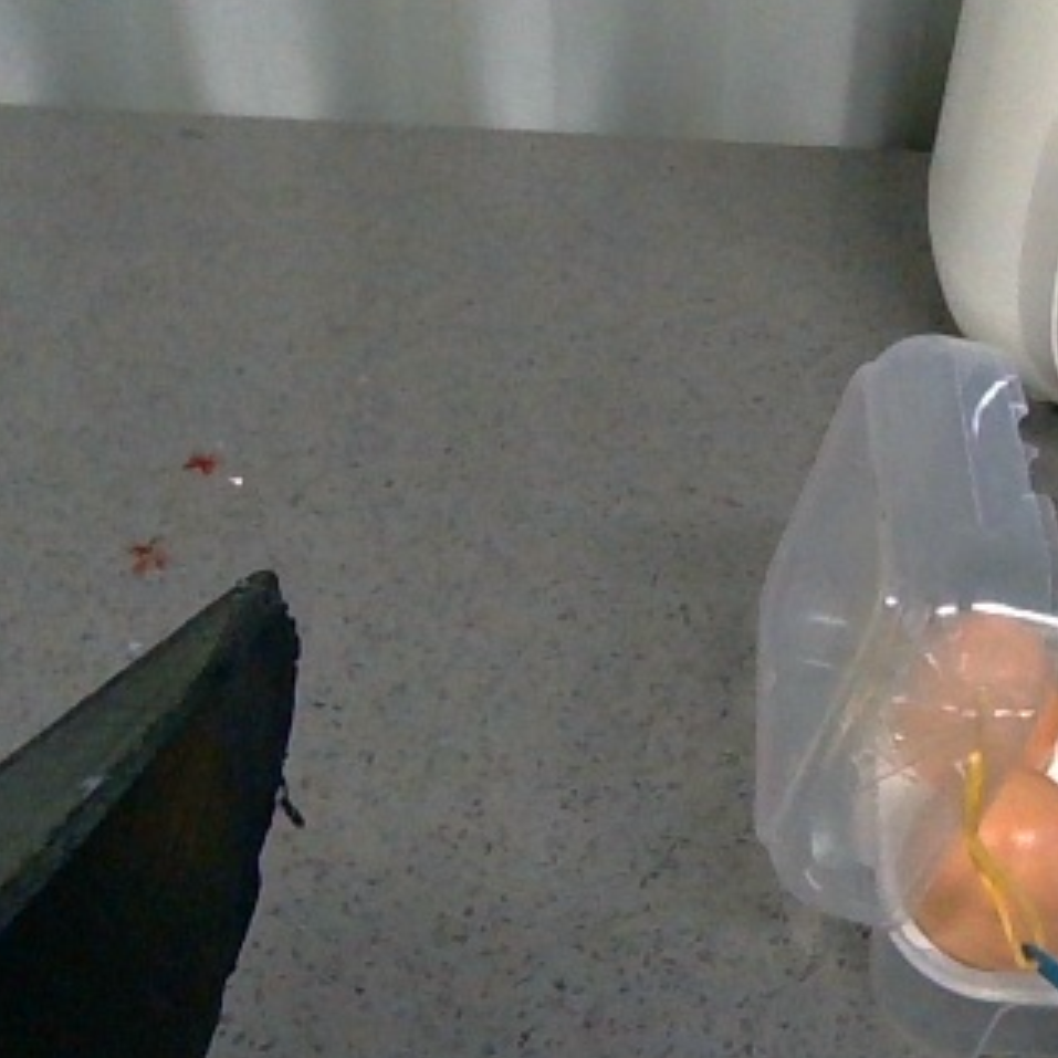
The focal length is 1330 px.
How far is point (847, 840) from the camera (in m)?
0.254
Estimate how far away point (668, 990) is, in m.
0.299
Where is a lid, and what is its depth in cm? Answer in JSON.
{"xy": [920, 525], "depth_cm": 23.7}
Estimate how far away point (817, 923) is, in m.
0.316
